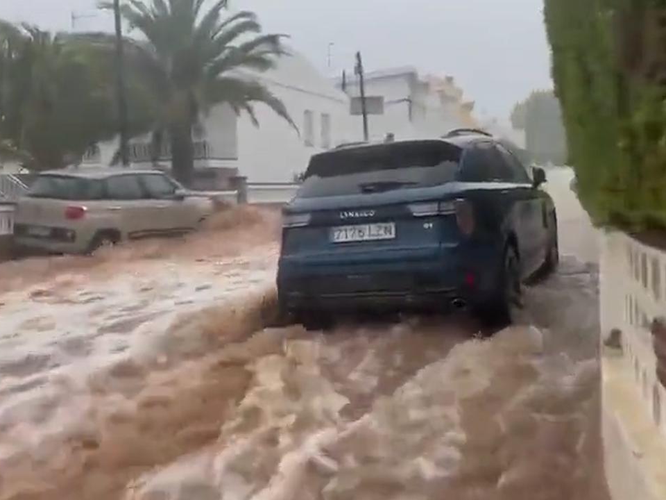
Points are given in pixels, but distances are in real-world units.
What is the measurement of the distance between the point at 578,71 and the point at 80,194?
36.0 ft

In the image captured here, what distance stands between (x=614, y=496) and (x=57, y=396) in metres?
3.98

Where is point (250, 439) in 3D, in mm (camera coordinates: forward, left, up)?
(5037, 430, -992)

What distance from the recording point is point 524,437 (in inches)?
188

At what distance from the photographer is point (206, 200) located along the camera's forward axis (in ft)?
53.6

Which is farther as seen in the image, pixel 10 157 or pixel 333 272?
pixel 10 157

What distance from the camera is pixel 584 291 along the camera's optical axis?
8.85 m

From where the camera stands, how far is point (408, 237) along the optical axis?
261 inches

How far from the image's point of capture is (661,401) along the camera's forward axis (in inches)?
108

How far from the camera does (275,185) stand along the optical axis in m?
25.6

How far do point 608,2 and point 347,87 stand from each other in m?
36.6

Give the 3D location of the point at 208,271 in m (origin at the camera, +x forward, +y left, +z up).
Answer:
(12.17, 1.57, -0.28)

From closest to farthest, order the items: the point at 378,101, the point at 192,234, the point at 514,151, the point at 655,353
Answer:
the point at 655,353
the point at 514,151
the point at 192,234
the point at 378,101

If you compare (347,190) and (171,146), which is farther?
(171,146)

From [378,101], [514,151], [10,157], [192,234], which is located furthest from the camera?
[378,101]

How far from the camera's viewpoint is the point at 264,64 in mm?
23758

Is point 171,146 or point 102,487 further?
point 171,146

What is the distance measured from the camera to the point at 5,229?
15.4 meters

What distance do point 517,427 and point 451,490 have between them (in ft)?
2.62

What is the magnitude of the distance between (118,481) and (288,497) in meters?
0.95

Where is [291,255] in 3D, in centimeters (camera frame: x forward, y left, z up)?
(709, 30, -4)

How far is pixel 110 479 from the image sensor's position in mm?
4725

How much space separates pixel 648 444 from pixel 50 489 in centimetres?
300
